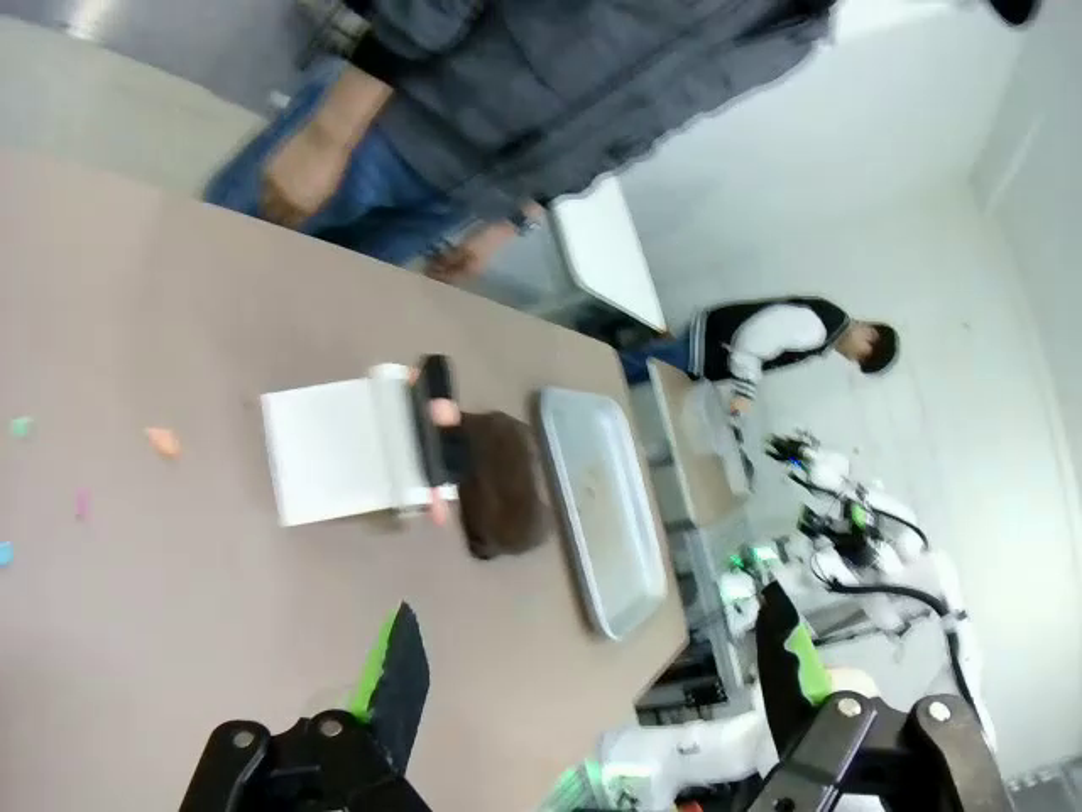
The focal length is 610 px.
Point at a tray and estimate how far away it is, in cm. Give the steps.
Pixel: (602, 499)
Edges: (574, 391), (636, 627)
Size in the image = sqrt((636 - 574)^2 + (627 - 391)^2) = 244 px
Real size: about 36.6 cm
Distance from the camera = focal length * real size / size in the image = 610 * 36.6 / 244 = 91.5 cm
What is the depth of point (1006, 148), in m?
2.292
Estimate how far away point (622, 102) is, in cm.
66.3
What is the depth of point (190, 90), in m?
1.365
